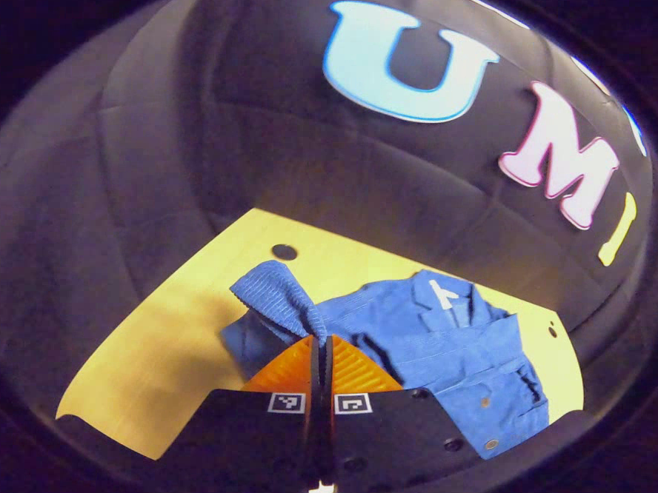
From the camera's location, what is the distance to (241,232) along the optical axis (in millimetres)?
469

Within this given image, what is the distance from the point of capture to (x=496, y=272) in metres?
0.492

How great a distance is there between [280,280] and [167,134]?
0.499 metres

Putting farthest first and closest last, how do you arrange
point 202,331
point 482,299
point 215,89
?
point 482,299, point 215,89, point 202,331

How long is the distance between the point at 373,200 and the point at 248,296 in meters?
0.362

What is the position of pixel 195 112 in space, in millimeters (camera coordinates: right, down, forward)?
(-288, -344, 383)

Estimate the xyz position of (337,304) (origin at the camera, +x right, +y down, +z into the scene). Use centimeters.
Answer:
(1.4, 10.5, 36.7)

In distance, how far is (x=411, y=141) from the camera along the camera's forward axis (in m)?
0.363

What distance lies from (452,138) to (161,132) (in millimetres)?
585

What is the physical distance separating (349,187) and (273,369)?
412mm

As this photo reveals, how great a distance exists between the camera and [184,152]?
1.453 ft

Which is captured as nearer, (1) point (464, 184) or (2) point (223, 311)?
(2) point (223, 311)

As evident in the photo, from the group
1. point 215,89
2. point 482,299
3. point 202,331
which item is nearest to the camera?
point 202,331

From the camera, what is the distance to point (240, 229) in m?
0.472

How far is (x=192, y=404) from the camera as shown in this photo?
0.576 feet

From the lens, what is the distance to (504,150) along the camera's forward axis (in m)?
0.314

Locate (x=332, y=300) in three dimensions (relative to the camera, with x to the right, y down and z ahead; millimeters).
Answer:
(6, 99, 374)

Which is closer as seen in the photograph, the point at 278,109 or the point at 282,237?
the point at 278,109

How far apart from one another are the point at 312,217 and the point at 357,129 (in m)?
0.238

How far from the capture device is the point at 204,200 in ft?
1.784

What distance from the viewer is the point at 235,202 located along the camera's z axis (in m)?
0.533

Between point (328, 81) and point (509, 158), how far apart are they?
359mm

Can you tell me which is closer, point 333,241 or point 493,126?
point 493,126
